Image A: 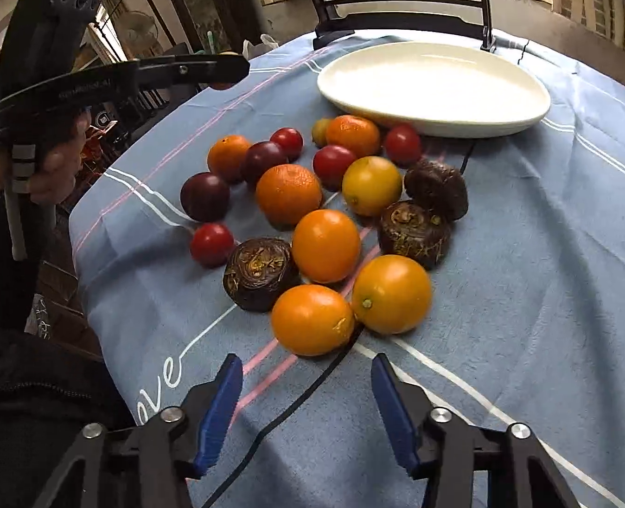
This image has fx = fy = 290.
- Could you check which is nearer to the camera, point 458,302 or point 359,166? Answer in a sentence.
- The nearer one is point 458,302.
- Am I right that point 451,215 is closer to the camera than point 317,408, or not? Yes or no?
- No.
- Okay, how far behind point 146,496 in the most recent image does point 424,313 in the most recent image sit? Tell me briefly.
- By about 8.3 centimeters.
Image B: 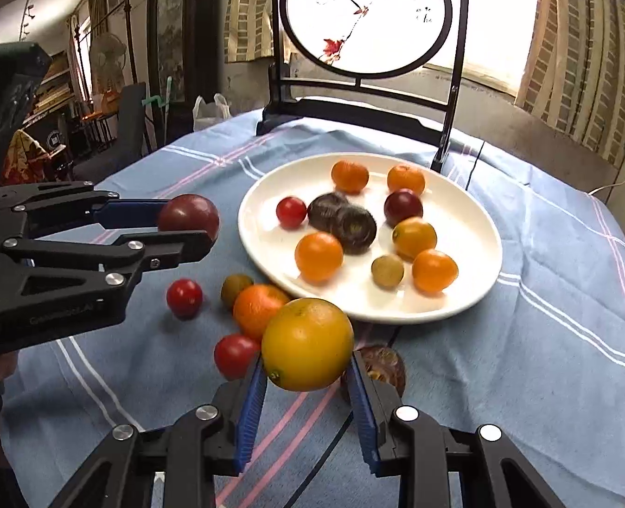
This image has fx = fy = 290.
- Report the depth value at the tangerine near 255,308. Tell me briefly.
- 18.2 centimeters from the camera.
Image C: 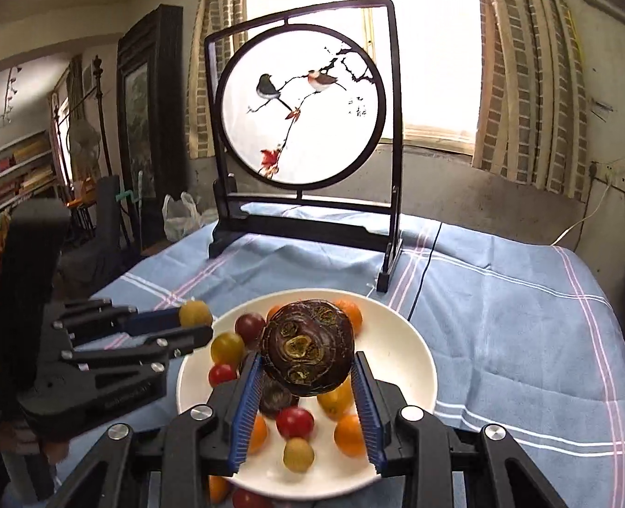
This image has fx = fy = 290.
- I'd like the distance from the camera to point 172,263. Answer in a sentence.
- It's 52.1 centimeters away.
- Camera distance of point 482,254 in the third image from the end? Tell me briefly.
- 14.6 centimeters or so.
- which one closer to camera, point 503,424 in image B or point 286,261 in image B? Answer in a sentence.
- Point 503,424 in image B is closer.
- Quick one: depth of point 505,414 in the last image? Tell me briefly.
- Depth: 21.0 centimeters.
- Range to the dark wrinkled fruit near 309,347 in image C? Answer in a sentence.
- I'd say 11.0 centimeters.
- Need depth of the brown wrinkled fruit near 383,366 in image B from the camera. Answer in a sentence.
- It's 15.9 centimeters away.
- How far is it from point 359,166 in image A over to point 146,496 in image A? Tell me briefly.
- Close to 18.0 centimeters.
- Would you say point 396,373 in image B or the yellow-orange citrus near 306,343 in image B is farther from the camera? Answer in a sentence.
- Point 396,373 in image B is deeper.
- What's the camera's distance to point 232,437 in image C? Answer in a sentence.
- Its depth is about 6.6 centimeters.
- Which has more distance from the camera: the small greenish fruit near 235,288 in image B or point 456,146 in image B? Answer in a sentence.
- The farther one is point 456,146 in image B.
